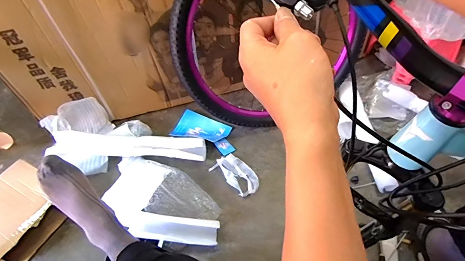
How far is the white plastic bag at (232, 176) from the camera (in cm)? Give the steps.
Edge pixels: (217, 159), (256, 191)
Physical size: about 17.2 cm
Size in pixels = sqrt((256 - 217)^2 + (191 - 159)^2) = 50 px
Focal length: about 300 px
Distance from the camera = focal length * physical size / size in pixels = 300 * 17.2 / 50 = 103.2 cm
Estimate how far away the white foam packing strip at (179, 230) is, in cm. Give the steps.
Edge pixels: (127, 222), (217, 233)
Physical size: about 26.2 cm
Size in pixels = sqrt((217 - 127)^2 + (233 - 222)^2) = 91 px
Distance from the camera = focal length * physical size / size in pixels = 300 * 26.2 / 91 = 86.4 cm
